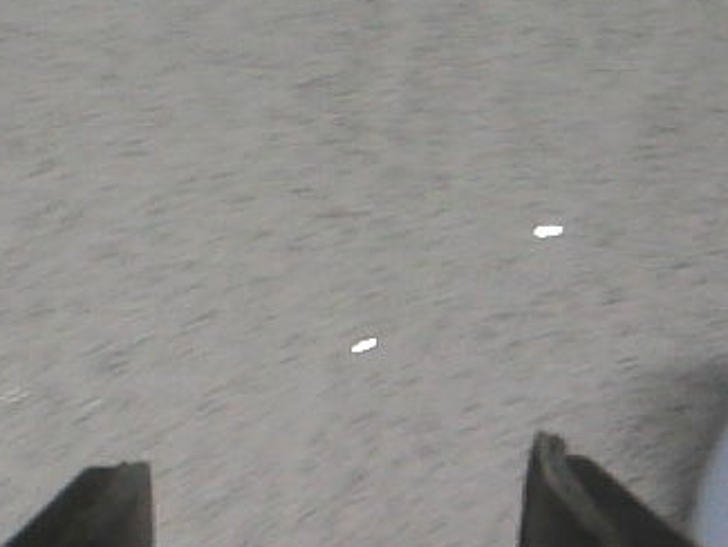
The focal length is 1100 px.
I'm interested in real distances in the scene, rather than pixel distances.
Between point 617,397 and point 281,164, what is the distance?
0.485 ft

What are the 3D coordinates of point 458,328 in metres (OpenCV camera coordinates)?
(0.032, 0.019, 0.378)

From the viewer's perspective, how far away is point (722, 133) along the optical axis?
442mm

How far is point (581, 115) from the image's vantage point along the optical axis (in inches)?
17.34

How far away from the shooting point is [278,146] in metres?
0.416

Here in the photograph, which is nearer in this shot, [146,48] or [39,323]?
[39,323]

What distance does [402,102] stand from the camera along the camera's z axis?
0.436 metres

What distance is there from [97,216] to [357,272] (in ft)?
0.311

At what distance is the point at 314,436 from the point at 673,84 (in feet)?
0.720

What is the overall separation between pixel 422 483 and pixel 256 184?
12.9 cm

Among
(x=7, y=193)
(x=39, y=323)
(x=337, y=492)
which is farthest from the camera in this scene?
(x=7, y=193)

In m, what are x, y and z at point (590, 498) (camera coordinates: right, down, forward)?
(0.022, 0.022, 0.106)

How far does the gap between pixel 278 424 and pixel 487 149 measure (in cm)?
14.3

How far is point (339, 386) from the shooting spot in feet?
1.183

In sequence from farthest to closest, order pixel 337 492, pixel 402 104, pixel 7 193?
pixel 402 104, pixel 7 193, pixel 337 492

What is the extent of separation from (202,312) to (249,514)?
0.074m

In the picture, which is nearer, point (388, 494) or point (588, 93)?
point (388, 494)

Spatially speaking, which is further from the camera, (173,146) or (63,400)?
(173,146)

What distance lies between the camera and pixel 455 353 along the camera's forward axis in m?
0.372

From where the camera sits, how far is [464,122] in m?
0.433

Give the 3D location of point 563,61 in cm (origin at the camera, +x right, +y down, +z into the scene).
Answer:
(8.2, -8.7, 45.7)

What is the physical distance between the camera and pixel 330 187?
0.407m

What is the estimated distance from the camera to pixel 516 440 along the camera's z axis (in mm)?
356
